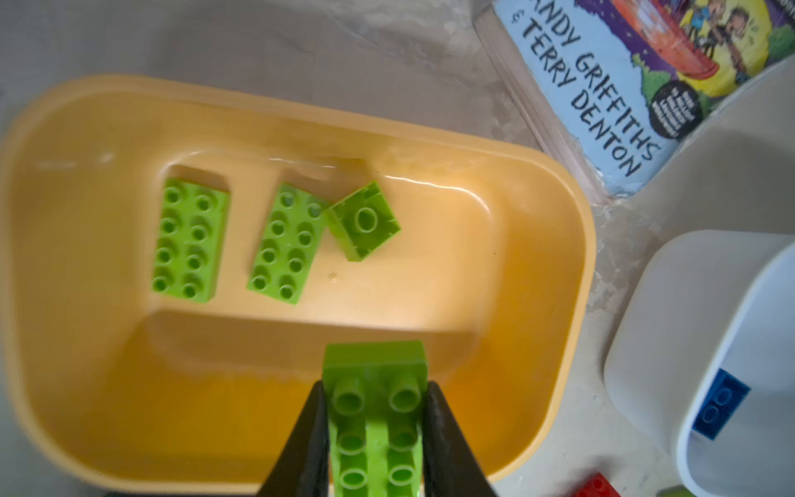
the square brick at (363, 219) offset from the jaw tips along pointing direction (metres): 0.08
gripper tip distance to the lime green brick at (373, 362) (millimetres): 25
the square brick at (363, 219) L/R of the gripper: left
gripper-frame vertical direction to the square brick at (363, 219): up
